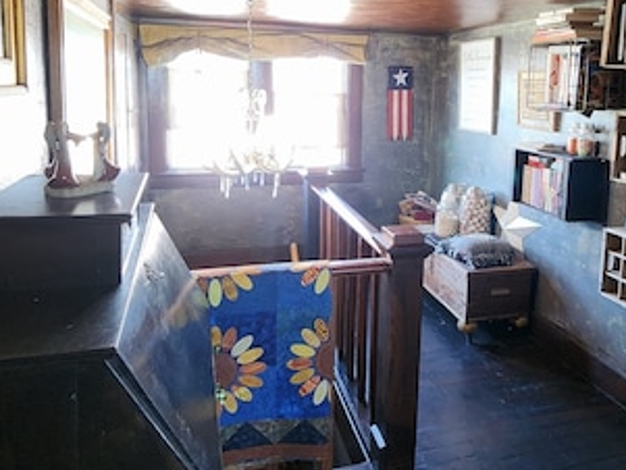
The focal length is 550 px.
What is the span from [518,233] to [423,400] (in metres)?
1.38

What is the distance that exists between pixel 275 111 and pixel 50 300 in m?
3.81

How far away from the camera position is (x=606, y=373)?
294 centimetres

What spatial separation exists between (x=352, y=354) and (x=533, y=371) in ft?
3.79

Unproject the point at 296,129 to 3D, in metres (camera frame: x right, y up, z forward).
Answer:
(-0.12, 0.96, 4.85)

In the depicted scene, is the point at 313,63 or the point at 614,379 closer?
the point at 614,379

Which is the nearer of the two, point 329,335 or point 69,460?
point 69,460

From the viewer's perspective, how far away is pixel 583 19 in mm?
2623

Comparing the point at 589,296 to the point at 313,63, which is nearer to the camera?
the point at 589,296

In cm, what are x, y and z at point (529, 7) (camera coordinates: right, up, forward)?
(128, 135, 295)

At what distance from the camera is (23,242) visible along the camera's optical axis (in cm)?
110

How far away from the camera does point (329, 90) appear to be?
477cm

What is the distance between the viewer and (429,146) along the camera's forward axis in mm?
4910

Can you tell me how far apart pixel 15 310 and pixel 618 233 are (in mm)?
2706

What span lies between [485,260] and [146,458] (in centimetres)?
288

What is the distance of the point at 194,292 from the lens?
1.71 m

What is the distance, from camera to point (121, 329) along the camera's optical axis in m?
1.01

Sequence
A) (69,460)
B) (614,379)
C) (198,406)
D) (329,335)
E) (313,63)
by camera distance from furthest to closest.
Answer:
(313,63) → (614,379) → (329,335) → (198,406) → (69,460)

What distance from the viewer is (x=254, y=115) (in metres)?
3.21

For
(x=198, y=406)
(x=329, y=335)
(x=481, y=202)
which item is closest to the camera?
(x=198, y=406)

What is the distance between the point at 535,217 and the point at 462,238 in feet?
1.66

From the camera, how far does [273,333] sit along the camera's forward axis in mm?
2133

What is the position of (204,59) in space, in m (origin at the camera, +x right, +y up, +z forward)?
(-0.87, 1.50, 4.58)
